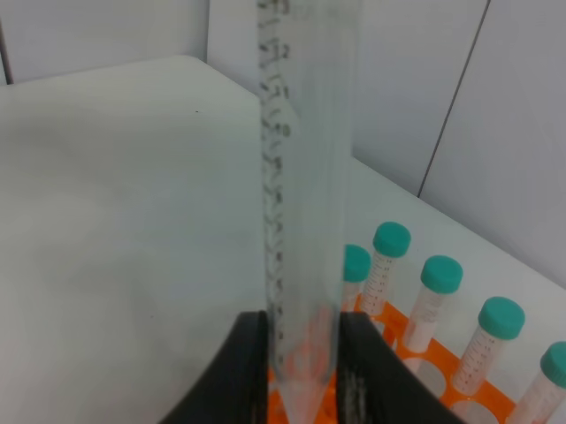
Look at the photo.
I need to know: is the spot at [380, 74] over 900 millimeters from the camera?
No
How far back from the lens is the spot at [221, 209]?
516 millimeters
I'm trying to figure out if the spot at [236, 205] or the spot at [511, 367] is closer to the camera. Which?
The spot at [511, 367]
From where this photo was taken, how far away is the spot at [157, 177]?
541 millimeters
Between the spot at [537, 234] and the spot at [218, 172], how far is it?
315 millimeters
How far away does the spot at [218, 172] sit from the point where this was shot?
565 millimeters
